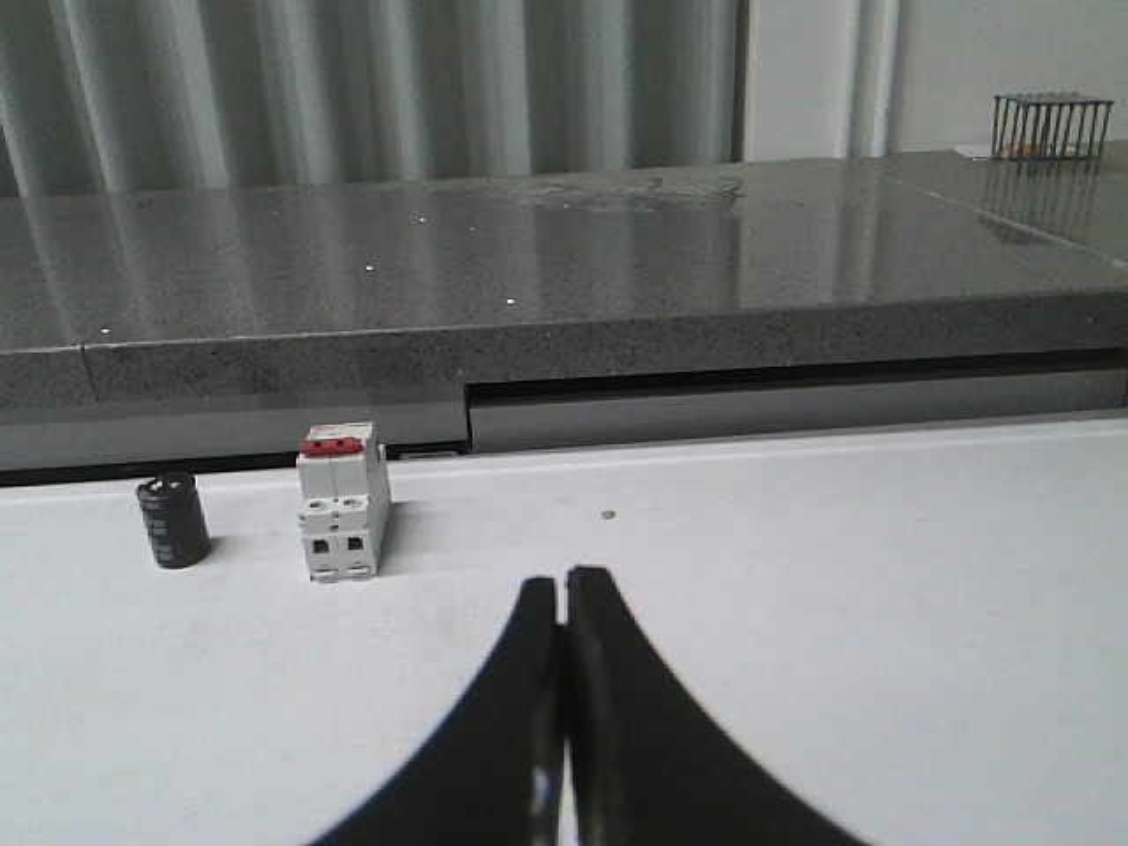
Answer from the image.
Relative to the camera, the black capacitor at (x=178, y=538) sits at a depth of 0.47m.
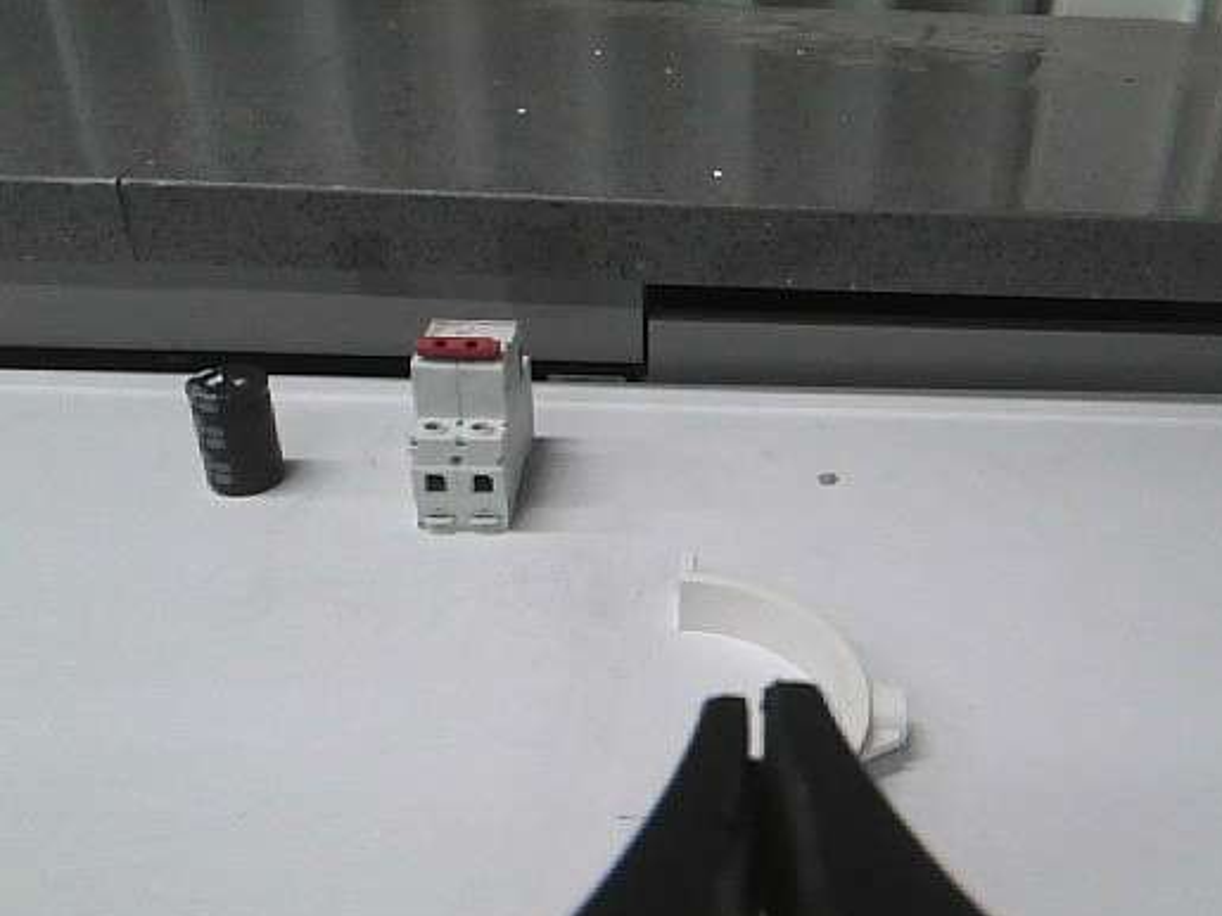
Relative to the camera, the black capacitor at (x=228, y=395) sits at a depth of 0.45m.
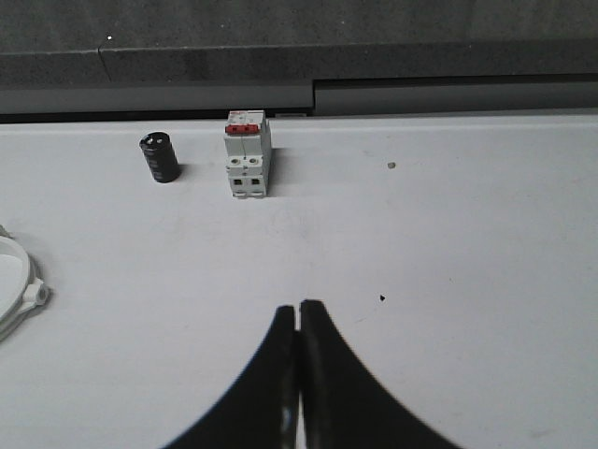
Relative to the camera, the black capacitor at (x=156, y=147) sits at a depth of 0.46m.
